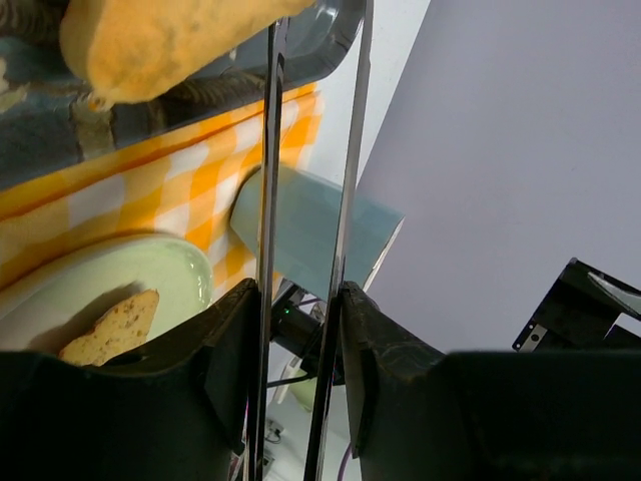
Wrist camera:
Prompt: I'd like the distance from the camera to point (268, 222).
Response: I'd estimate 13.1 cm.

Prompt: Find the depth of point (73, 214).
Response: I'd estimate 14.9 cm.

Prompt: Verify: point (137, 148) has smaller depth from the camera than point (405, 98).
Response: Yes

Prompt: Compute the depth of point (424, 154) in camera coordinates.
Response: Approximately 67.3 cm.

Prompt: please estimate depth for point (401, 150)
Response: 68.4 cm from the camera.

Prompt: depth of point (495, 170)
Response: Estimated at 63.7 cm.

